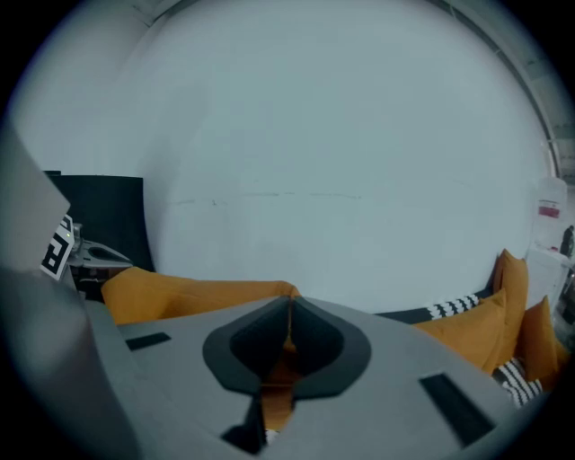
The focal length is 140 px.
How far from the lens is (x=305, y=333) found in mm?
82

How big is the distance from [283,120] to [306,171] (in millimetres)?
125

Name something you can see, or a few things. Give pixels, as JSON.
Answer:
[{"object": "fabric", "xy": [286, 346]}]

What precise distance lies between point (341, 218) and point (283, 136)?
0.213 metres

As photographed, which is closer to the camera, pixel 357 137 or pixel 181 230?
pixel 357 137

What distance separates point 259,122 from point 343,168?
0.685 feet

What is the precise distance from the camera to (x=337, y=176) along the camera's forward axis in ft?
0.841

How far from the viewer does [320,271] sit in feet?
0.962

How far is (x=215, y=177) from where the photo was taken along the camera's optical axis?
0.284 meters

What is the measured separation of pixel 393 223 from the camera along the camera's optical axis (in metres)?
0.257

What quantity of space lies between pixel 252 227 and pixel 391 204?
31.1 cm

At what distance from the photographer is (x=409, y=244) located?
0.259 meters

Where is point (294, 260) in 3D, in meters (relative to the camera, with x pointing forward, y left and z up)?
(0.296, -0.010, -0.067)

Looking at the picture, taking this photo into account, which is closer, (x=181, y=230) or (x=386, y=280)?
(x=386, y=280)

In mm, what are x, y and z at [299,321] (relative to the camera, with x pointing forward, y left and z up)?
(88, -7, -67)

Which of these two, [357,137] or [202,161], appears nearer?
[357,137]

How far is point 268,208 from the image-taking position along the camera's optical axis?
0.285m

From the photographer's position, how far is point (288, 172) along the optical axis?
266 mm
